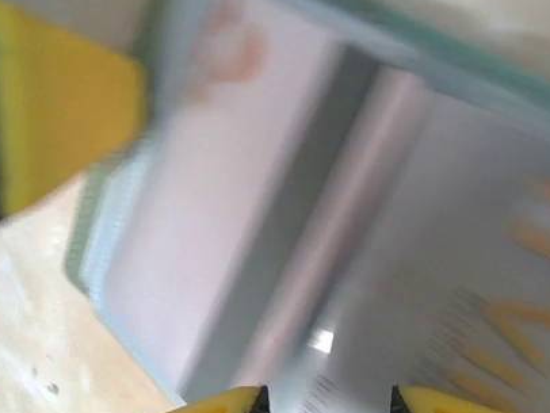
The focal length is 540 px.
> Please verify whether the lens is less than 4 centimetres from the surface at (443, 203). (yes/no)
no
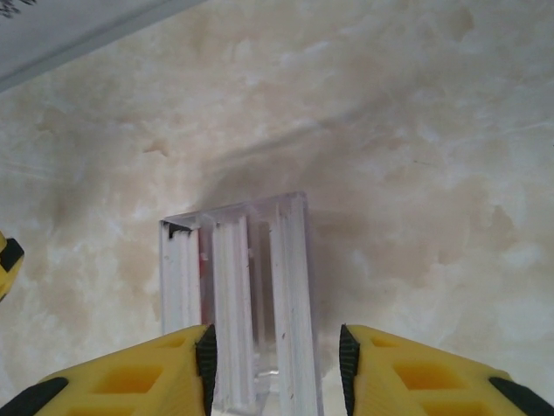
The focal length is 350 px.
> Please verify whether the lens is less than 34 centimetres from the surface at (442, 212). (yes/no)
yes
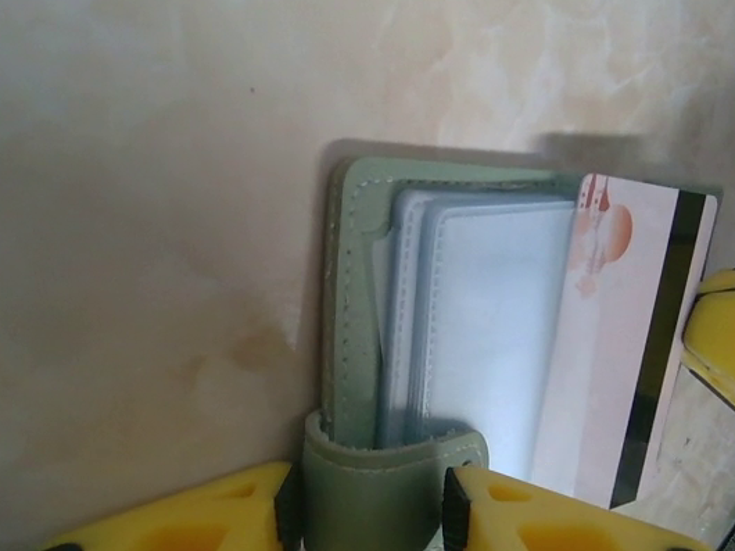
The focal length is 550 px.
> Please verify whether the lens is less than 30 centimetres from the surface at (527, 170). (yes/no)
yes
